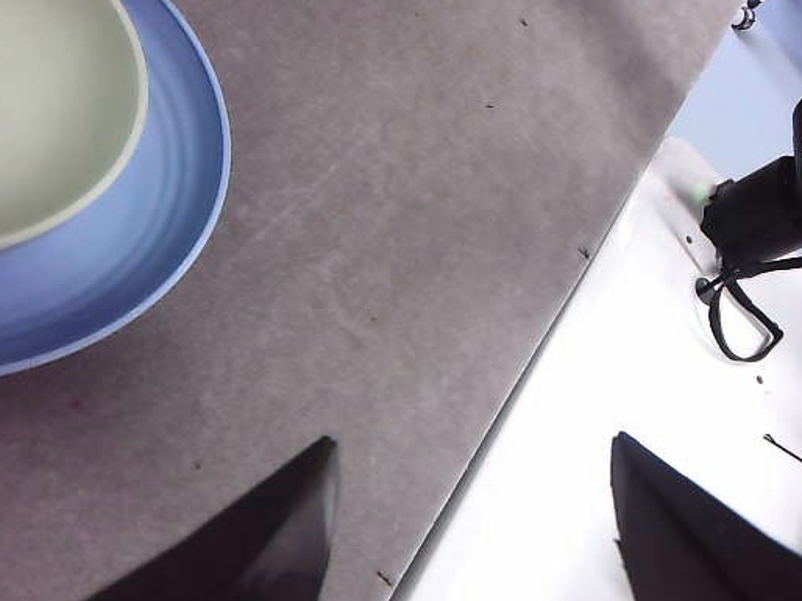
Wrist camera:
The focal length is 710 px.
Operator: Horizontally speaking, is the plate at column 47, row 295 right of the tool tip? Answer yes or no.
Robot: No
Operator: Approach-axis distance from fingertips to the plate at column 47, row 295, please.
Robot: 11.8 centimeters.
